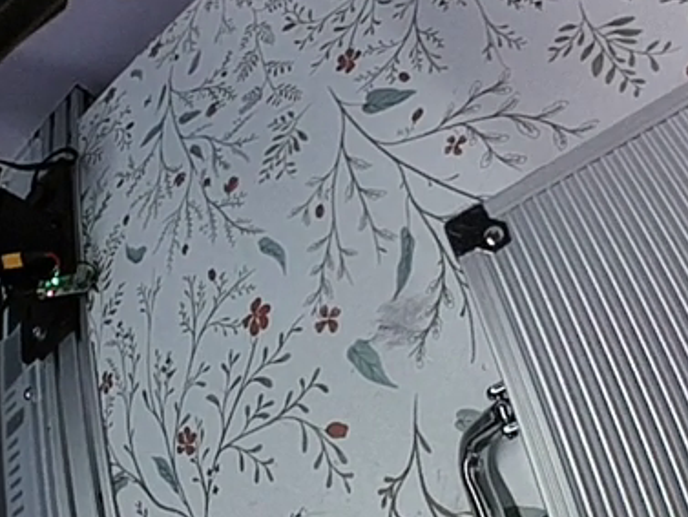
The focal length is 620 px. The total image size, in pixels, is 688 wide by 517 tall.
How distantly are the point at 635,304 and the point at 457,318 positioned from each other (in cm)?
10.7

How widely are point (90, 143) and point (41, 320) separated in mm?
178

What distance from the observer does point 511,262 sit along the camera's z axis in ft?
0.600

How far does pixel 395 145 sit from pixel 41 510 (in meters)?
0.328

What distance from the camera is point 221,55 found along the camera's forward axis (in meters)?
0.454

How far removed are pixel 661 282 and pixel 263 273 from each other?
8.67 inches

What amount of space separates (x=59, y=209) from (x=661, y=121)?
1.527 ft

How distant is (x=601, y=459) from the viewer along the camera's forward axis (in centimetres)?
14.5

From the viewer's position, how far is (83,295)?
1.414 feet

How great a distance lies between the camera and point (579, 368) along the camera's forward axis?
0.159m

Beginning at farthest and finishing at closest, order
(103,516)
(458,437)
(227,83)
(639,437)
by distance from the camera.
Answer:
(227,83)
(103,516)
(458,437)
(639,437)

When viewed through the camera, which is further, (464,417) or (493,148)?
(493,148)

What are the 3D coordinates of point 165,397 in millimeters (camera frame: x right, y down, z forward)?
(-101, 79, 338)

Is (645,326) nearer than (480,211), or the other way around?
(645,326)

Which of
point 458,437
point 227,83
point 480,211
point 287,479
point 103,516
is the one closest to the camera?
point 480,211

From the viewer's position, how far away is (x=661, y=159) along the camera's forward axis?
0.547 feet

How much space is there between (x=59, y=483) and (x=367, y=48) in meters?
0.341

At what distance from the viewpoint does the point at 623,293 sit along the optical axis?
0.159m

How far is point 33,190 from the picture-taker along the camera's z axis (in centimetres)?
53.3

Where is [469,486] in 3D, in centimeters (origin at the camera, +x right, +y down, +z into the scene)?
(4.8, 8.5, 22.1)

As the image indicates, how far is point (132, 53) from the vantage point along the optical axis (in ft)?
1.999

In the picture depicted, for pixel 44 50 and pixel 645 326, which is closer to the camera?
pixel 645 326

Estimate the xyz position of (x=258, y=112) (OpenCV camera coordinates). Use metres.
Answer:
(-0.055, -0.095, 0.395)
